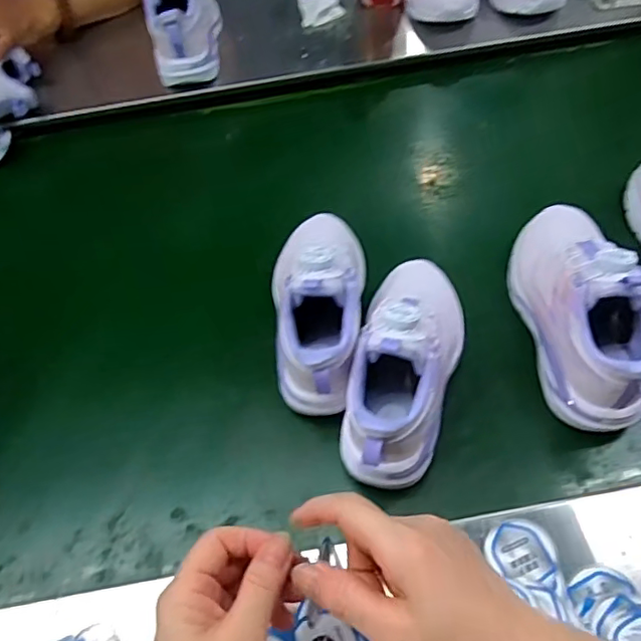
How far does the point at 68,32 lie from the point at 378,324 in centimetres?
65.6

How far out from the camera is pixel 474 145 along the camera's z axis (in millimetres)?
759

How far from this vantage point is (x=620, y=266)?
432mm

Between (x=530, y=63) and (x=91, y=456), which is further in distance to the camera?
(x=530, y=63)

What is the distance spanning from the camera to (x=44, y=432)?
1.669 ft

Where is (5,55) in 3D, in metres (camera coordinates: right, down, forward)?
(-0.378, -0.318, 0.689)

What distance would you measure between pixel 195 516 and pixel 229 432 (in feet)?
0.251

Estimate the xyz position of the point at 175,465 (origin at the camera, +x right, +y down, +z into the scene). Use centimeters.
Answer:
(-12.3, 12.3, 48.8)

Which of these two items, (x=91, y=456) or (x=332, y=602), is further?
(x=91, y=456)

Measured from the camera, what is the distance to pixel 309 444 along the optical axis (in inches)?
19.32

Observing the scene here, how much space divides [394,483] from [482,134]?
50.9cm

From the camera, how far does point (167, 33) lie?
66.1 cm

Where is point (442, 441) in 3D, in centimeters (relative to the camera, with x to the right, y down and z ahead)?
(10.1, 10.0, 47.5)

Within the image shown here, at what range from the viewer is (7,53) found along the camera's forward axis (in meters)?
0.693

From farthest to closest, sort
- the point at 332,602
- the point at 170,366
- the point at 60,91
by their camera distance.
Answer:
1. the point at 60,91
2. the point at 170,366
3. the point at 332,602

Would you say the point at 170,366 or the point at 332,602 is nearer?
the point at 332,602

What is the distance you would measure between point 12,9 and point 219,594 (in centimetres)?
75.1

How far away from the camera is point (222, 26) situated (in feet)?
2.540

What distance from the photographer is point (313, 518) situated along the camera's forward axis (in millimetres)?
313

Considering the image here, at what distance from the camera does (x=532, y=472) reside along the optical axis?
18.28 inches

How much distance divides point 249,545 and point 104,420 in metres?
0.249

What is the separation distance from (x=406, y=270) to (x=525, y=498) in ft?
0.714

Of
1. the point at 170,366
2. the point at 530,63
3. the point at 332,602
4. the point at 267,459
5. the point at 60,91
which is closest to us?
the point at 332,602
